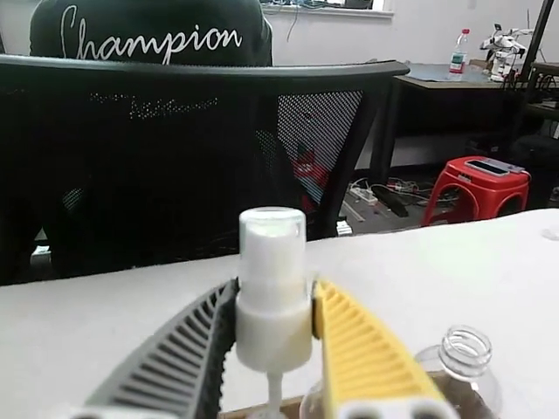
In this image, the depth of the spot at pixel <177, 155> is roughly 0.47 m.
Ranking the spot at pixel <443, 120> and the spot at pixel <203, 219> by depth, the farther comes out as the spot at pixel <443, 120>.
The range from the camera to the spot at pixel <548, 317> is 0.34 m.
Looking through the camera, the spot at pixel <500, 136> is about 2.07 m away.
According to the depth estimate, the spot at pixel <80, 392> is 0.25 m from the camera.
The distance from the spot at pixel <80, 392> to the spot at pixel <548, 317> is 0.37 m.
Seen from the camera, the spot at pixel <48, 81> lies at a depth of 0.36 m.
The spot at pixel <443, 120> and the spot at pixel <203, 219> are 1.99 m apart.
